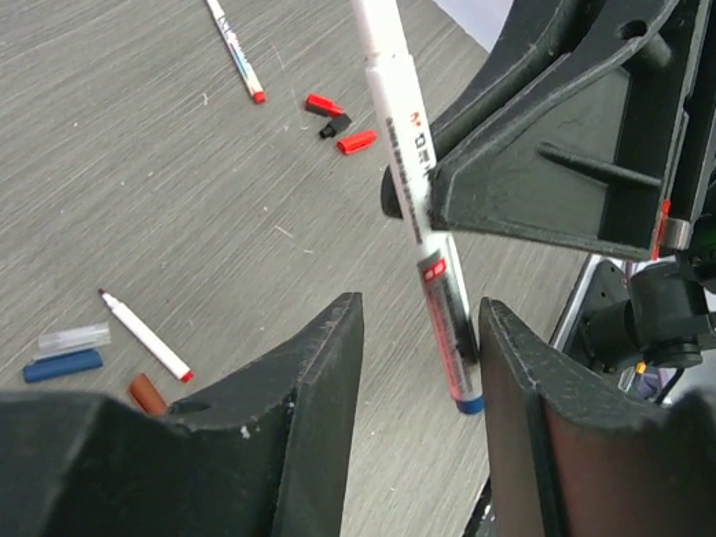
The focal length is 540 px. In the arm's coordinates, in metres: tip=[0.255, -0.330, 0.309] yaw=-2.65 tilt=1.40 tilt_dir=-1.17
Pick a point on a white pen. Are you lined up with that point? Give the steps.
White pen: at (390, 70)
Spot straight below the gripper: (418, 304)
Offset right in the picture: about -0.033 m
Offset up in the picture: about 0.026 m
Picture right, in the arm's axes = (cos(yaw), sin(yaw)) = (cos(-2.65), sin(-2.65)) = (-0.882, -0.472)
Picture up, in the arm's axes = (-sin(yaw), cos(yaw)) = (0.472, -0.882)
Move = offset right * picture right + offset up * picture up = -0.033 * (-0.882, -0.472) + 0.026 * (0.472, -0.882) = (0.041, -0.007) m
Goal = tip + move = (0.255, -0.330) + (0.041, -0.007) = (0.296, -0.337) m
Length of the move = sqrt(0.041^2 + (-0.007)^2) = 0.042 m
Lined up (within 0.02 m)? 0.042 >= 0.02, so no
